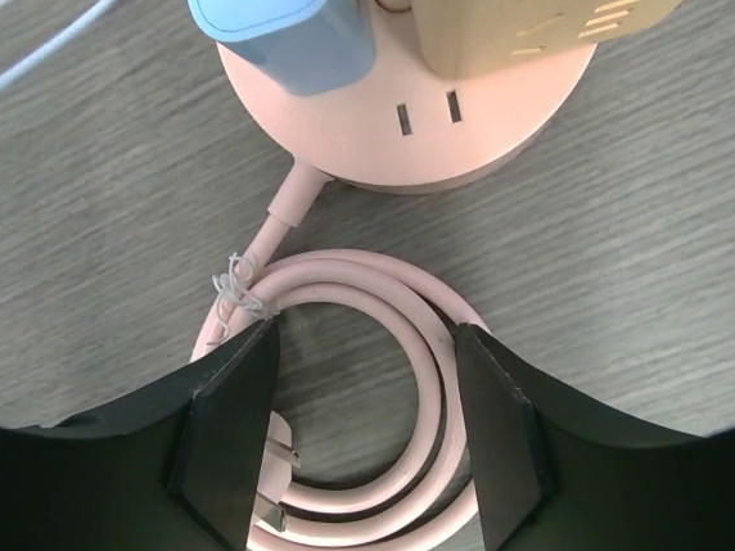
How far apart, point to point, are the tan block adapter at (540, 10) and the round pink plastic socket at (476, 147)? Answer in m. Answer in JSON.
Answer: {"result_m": 0.038}
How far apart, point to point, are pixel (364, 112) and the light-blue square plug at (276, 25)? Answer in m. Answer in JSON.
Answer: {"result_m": 0.042}
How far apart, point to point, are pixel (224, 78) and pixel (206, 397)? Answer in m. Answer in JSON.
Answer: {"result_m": 0.115}
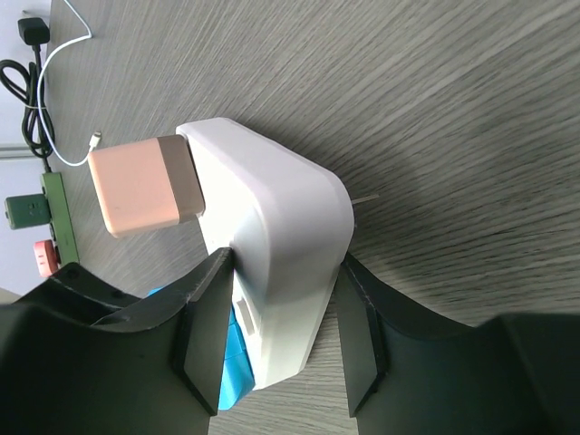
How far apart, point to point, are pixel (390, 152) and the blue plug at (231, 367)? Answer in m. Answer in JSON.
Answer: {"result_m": 0.121}
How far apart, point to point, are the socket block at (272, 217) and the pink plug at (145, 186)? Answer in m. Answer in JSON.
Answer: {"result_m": 0.082}
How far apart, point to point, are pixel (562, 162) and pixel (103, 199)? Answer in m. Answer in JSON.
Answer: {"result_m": 0.171}
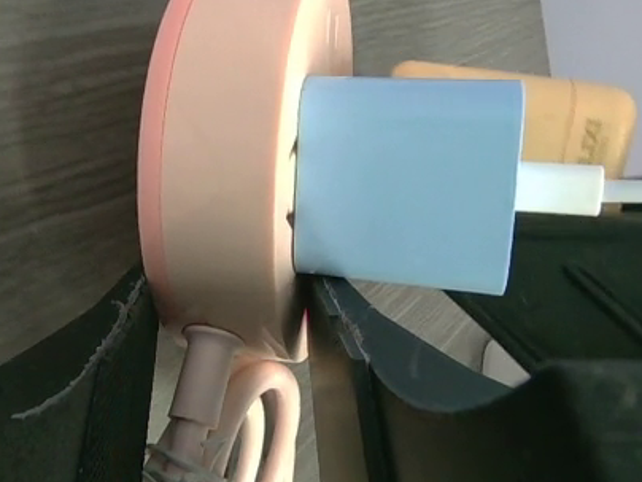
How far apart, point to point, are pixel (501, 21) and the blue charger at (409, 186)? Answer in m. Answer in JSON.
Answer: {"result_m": 0.296}
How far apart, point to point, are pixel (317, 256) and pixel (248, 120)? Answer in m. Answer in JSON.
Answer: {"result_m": 0.031}
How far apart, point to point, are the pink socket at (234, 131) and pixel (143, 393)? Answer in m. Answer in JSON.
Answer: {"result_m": 0.051}
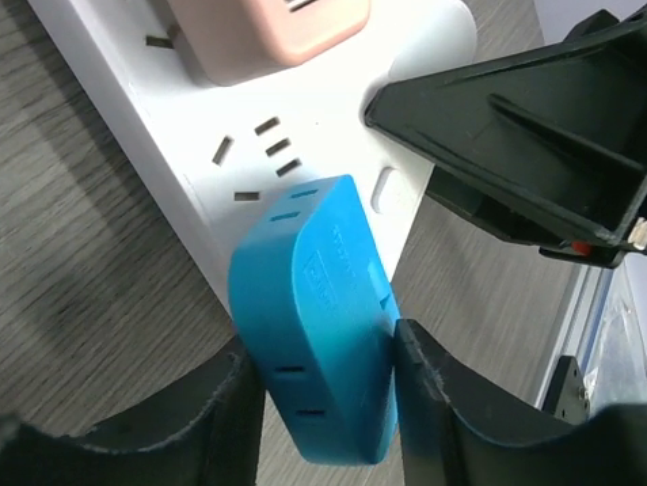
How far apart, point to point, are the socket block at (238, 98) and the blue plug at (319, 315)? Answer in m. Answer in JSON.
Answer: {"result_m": 0.061}
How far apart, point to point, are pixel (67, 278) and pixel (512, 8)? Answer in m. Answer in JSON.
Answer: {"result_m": 0.352}
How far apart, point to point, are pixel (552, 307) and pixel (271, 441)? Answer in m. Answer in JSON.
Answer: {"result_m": 0.297}
